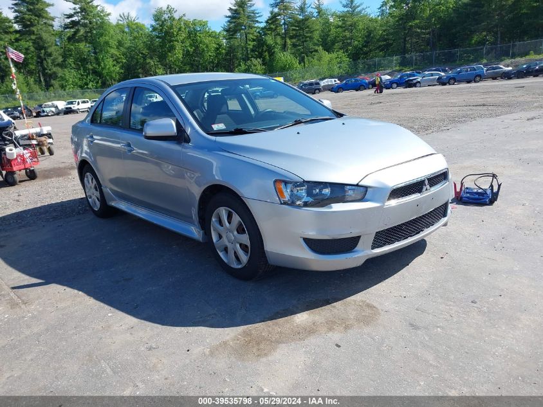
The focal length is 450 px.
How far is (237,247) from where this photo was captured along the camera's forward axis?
3.88 meters

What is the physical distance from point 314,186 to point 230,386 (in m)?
1.49

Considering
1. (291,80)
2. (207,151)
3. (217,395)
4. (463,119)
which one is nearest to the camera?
(217,395)

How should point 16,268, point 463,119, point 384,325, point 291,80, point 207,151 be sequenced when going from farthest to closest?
point 291,80 > point 463,119 > point 16,268 > point 207,151 > point 384,325

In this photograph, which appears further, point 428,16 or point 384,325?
point 428,16

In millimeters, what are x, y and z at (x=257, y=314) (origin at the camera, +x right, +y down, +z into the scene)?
(-105, 839, 3434)

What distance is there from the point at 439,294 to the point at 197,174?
7.40ft

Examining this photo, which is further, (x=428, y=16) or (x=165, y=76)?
(x=428, y=16)

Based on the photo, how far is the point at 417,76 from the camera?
146 ft

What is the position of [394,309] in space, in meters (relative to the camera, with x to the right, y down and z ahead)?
(0.91, 0.78, 3.35)

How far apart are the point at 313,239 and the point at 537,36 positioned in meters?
70.2

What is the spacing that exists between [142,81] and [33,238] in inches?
96.1

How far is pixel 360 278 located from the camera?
12.6 ft

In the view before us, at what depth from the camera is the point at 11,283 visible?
14.4 ft

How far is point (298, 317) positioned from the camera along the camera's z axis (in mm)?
3336

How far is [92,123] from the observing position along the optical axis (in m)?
6.02

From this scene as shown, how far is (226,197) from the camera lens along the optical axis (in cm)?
380

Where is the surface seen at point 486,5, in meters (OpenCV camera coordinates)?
(29.92, -27.63, 63.13)

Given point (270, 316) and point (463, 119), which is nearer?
point (270, 316)

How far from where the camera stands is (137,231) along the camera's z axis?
5611 mm

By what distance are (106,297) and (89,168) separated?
282cm

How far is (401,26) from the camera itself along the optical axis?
250 ft

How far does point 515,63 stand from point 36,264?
53585 mm
